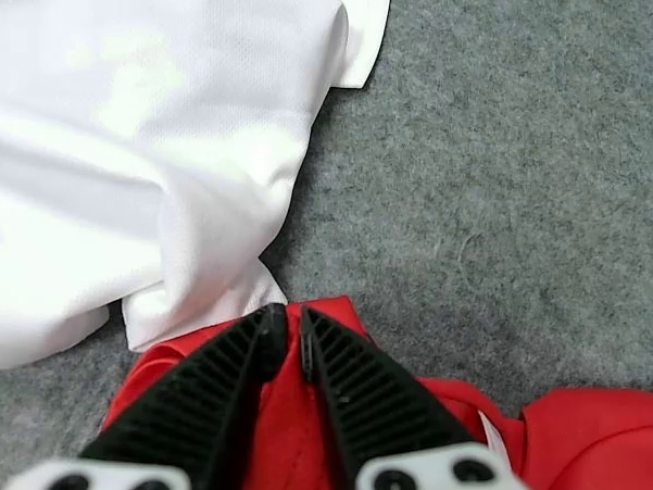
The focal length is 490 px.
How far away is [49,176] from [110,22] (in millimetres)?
67

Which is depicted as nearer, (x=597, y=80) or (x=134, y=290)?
(x=134, y=290)

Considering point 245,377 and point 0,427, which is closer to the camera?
point 245,377

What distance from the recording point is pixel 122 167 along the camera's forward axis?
17.1cm

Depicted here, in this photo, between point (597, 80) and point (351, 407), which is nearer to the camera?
point (351, 407)

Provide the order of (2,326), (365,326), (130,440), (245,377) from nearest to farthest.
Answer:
(130,440), (245,377), (2,326), (365,326)

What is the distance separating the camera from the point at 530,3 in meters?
0.274

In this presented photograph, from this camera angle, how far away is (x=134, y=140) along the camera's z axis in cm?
18.3

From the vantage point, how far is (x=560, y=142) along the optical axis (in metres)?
0.259

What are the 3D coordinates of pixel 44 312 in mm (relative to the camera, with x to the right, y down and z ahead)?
(-98, 23, 169)

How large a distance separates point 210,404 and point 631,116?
272 millimetres

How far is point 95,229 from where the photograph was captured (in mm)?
174

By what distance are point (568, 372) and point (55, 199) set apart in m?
0.231

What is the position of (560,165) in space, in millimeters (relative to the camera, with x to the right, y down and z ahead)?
(119, -40, 256)

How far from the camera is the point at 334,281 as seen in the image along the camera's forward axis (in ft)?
0.749

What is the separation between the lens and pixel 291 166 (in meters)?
0.207

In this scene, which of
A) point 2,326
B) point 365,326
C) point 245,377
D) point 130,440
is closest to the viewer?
point 130,440

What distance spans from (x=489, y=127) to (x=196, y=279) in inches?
6.70

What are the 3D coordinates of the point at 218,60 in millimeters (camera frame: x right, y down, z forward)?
(-43, -74, 197)

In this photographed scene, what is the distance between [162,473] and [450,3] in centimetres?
26.8

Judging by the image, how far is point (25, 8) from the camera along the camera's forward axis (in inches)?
7.59

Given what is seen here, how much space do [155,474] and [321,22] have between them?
0.196m

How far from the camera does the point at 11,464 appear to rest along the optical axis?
0.196 m
